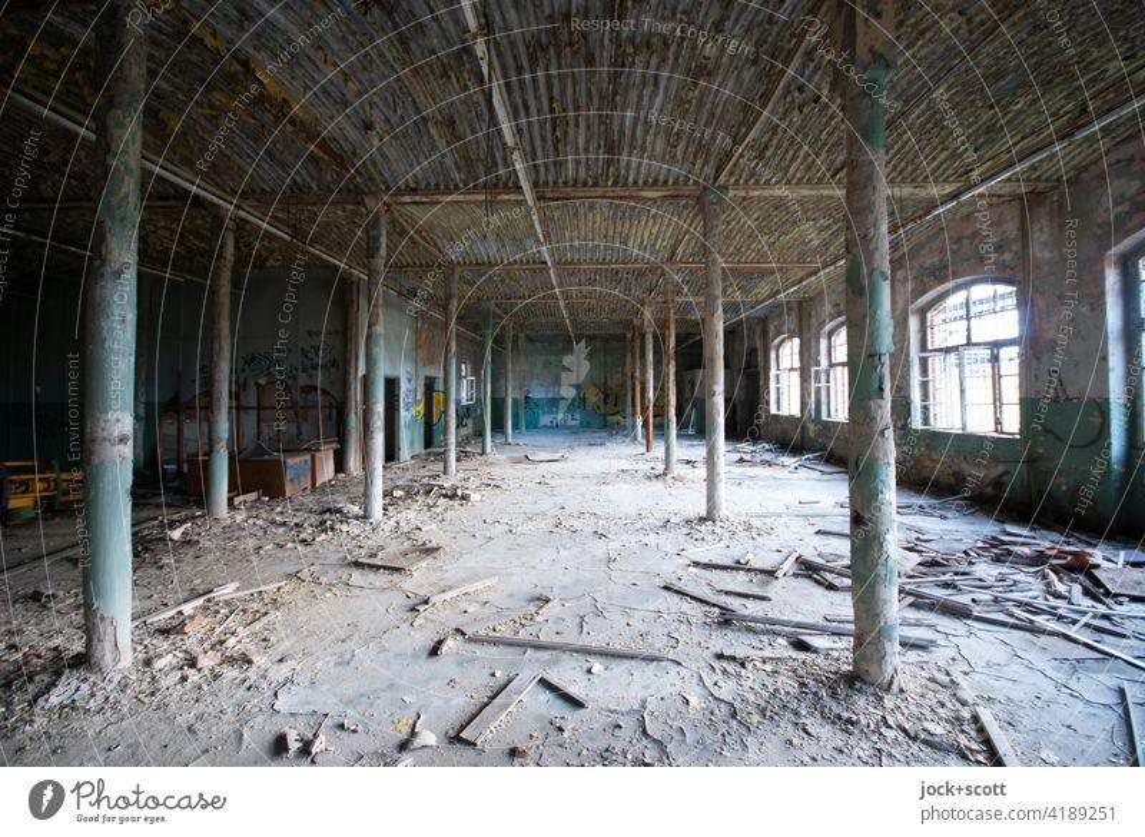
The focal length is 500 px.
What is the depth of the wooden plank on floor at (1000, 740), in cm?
285.5
